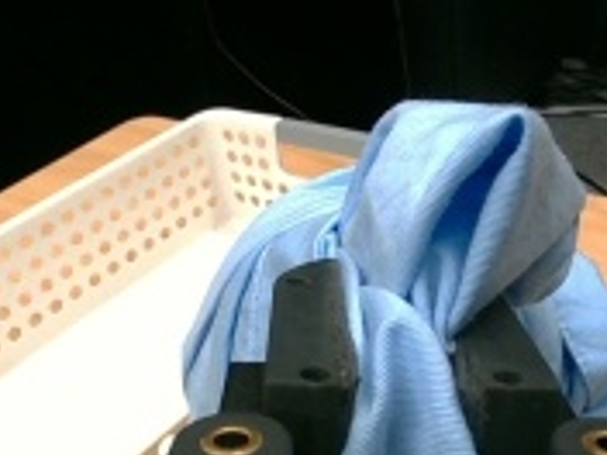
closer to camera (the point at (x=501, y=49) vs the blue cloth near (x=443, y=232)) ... blue cloth near (x=443, y=232)
